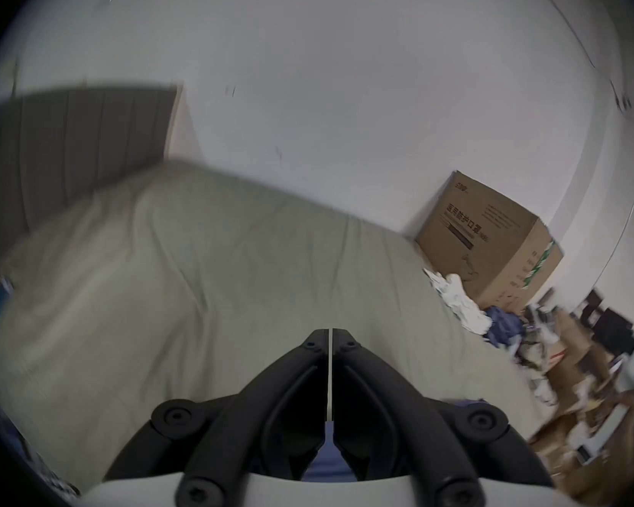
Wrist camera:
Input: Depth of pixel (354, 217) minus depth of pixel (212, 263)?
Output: 0.639 m behind.
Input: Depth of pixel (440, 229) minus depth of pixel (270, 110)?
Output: 0.231 m behind.
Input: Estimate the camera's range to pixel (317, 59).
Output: The camera is 0.709 m from pixel (317, 59).
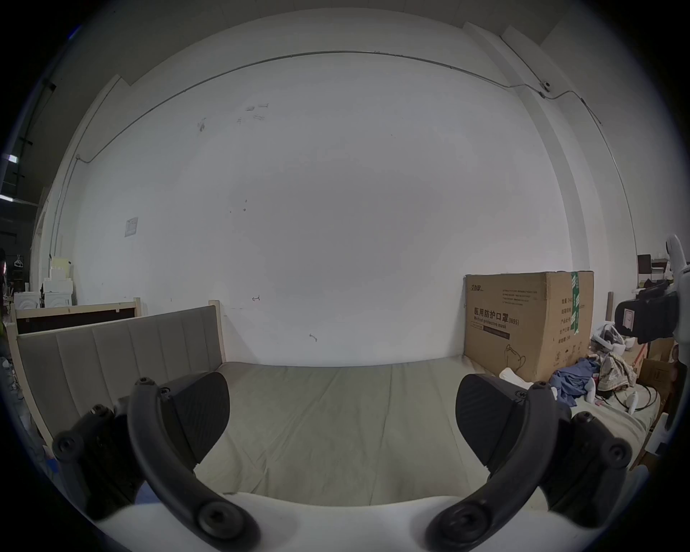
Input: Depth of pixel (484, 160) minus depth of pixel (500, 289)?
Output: 0.345 m behind.
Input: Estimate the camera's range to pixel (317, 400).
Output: The camera is 0.723 m from pixel (317, 400).
